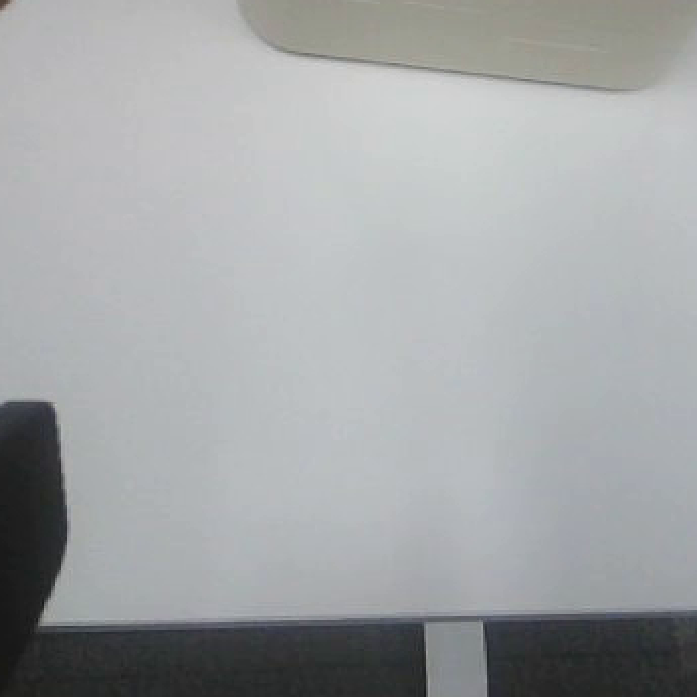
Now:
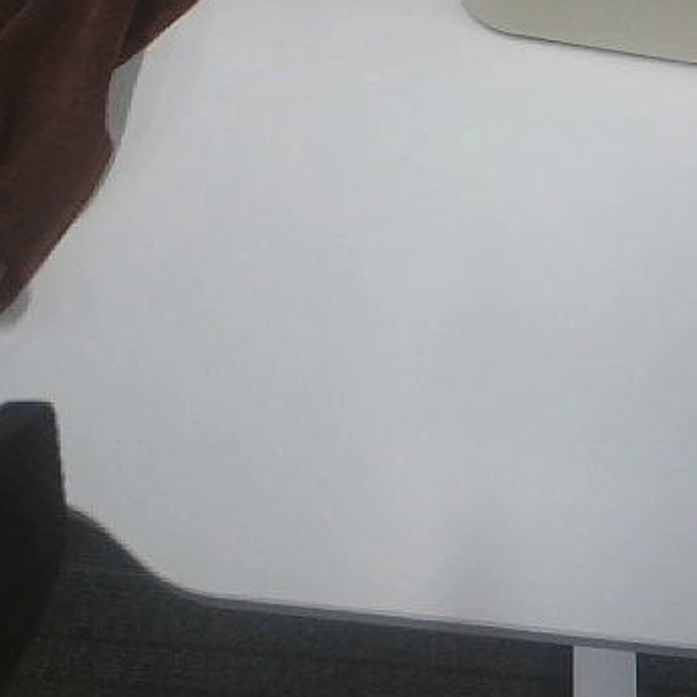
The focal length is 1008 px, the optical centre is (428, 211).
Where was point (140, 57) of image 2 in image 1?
out of view
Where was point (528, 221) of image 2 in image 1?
[319, 234]
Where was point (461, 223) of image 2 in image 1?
[256, 241]
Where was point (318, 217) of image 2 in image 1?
[114, 247]
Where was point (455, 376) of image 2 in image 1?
[257, 391]
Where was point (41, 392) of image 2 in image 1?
out of view
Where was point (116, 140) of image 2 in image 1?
out of view
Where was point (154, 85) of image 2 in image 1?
out of view
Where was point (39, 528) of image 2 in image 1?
on the gripper
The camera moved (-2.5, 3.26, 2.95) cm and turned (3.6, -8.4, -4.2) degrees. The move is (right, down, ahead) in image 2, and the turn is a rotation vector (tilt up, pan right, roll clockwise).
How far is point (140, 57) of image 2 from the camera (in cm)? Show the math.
Same point in image 1: out of view, so can't triangulate
Estimated depth ~ 45.2 cm
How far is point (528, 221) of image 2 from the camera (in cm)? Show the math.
Same point in image 1: (319, 234)
Lens distortion: small
Without the rotation = (319, 234) rotated by (-3.6, 8.4, 4.2) degrees = (463, 295)
Disparity in y = 295 - 221 = 74 px
Pixels from centre = 295 - 211 = 84 px
Depth = (focal length * move down - pixels from centre * move ahead) / disparity = (1008 * 3.26 - 84 * 2.95) / 74 = (3286.08 - 247.8) / 74 = 3038.28 / 74 = 41.1 cm
